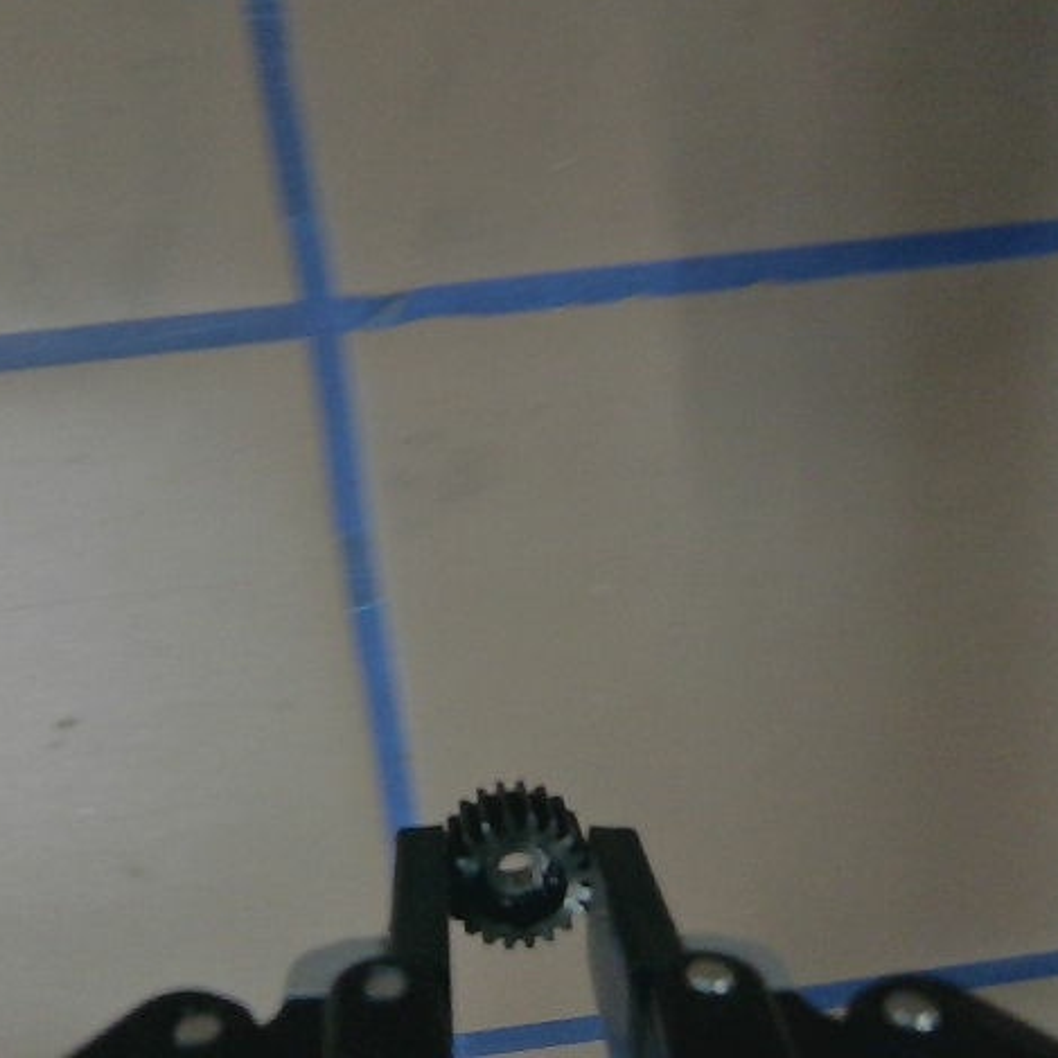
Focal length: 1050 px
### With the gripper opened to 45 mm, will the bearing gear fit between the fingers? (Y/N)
Y

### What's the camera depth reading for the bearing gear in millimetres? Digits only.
145

